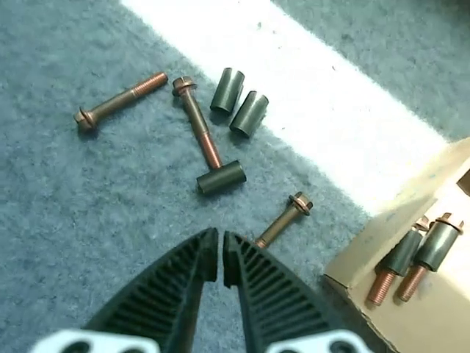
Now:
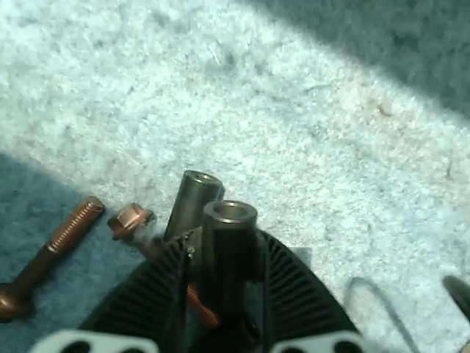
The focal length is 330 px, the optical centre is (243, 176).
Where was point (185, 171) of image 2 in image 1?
[222, 70]
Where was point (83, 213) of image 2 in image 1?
[157, 77]
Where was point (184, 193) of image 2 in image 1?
[222, 75]
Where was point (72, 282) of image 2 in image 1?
[131, 121]
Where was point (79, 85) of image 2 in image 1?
[177, 15]
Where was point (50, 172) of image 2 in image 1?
[143, 54]
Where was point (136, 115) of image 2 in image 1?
[203, 38]
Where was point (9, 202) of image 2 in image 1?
[110, 64]
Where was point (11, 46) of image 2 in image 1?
out of view
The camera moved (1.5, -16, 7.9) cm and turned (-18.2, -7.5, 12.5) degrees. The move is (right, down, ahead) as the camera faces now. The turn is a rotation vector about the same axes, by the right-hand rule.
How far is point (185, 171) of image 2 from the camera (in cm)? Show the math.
Match in image 1: (222, 70)
Lens distortion: small
Without the rotation = (222, 70) rotated by (18.2, 7.5, -12.5) degrees = (226, -58)
Parallax in y = -58 - 171 = -229 px
Pixels from centre = -58 - 176 = -234 px
Depth = (focal length * move down - pixels from centre * move ahead) / parallax = (330 * (-16) - (-234) * 7.9) / (-229) = (-5280 - (-1848.6)) / (-229) = -3431.4 / (-229) = 15.0 cm
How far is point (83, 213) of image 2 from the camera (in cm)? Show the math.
Match in image 1: (157, 77)
Lens distortion: small
Without the rotation = (157, 77) rotated by (18.2, 7.5, -12.5) degrees = (159, -27)
Parallax in y = -27 - 213 = -240 px
Pixels from centre = -27 - 176 = -203 px
Depth = (focal length * move down - pixels from centre * move ahead) / parallax = (330 * (-16) - (-203) * 7.9) / (-240) = (-5280 - (-1603.7)) / (-240) = -3676.3 / (-240) = 15.3 cm
